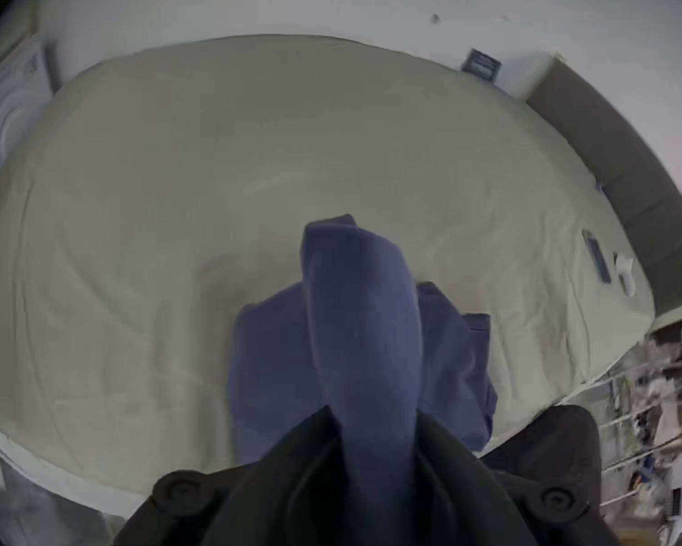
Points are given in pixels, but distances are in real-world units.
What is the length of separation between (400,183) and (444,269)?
136 mm

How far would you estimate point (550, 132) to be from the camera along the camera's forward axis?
1.865 feet

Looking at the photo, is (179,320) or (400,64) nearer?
(179,320)

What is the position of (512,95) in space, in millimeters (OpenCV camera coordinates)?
(620, -695, 676)

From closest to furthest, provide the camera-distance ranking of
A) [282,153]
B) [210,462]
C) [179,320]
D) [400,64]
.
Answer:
[210,462] → [179,320] → [282,153] → [400,64]

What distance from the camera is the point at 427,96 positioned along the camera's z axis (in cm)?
49.2

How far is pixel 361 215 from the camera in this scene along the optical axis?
0.978 feet

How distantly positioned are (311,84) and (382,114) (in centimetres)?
17.0

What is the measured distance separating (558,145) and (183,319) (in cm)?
98.7

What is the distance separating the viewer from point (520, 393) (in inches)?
9.45

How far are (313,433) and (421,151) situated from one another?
41.6cm

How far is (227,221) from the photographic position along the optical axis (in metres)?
0.270

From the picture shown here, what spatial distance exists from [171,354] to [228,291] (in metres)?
0.085

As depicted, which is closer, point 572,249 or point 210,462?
point 210,462

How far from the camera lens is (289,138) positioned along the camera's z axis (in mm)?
345

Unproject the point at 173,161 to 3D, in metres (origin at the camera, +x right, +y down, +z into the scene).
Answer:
(-0.245, -0.159, 0.303)

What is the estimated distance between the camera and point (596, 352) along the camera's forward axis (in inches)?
10.69

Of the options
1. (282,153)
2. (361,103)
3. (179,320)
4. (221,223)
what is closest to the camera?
(179,320)

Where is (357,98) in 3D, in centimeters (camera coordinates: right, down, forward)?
(2.2, -34.2, 43.1)

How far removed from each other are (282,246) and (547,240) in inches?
16.64

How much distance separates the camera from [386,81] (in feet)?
1.644

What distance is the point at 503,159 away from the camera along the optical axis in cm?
42.2

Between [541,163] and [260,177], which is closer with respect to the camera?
[260,177]
